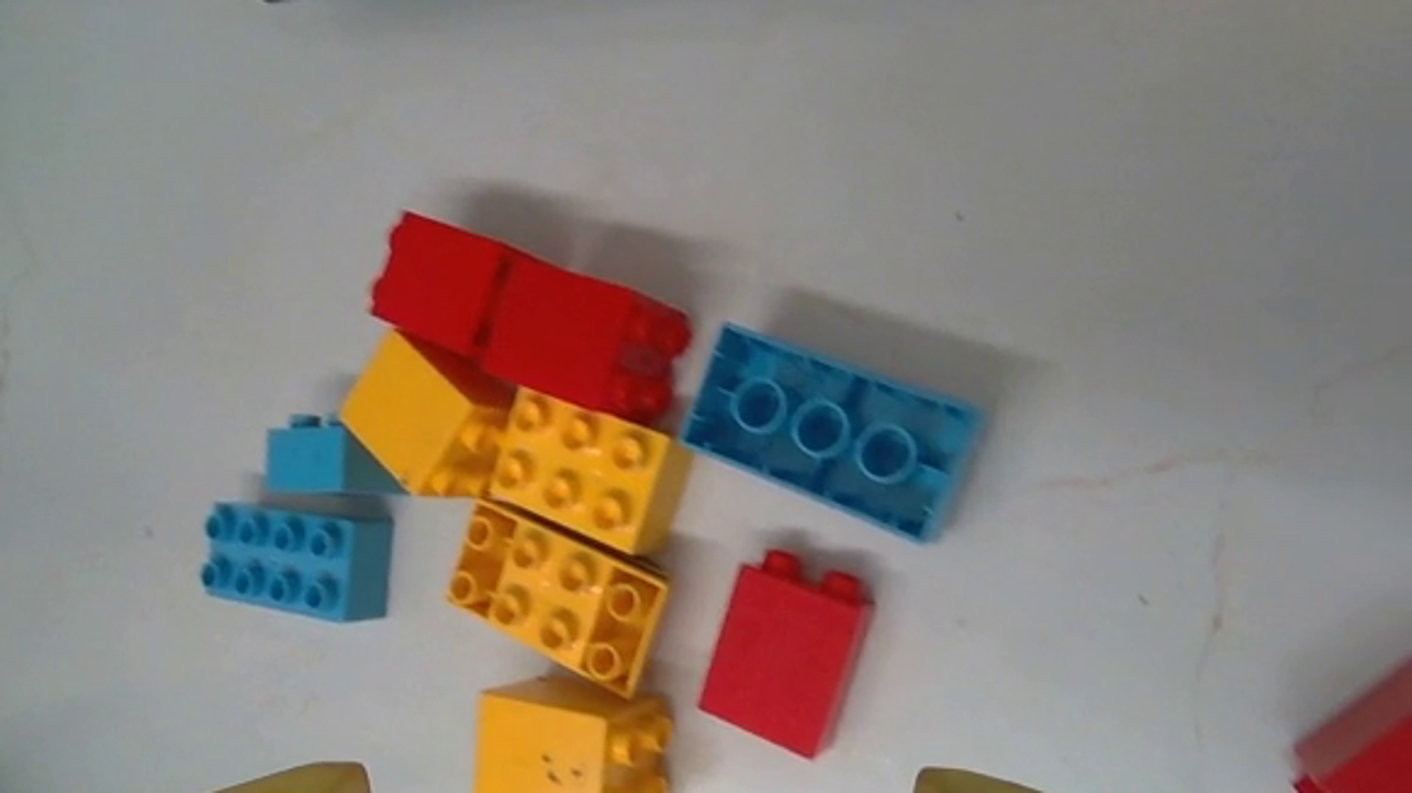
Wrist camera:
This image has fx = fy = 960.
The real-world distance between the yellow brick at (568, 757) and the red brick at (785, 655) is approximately 2 inches.
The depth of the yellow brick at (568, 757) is 9 inches.
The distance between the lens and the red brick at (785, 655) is 9 inches.
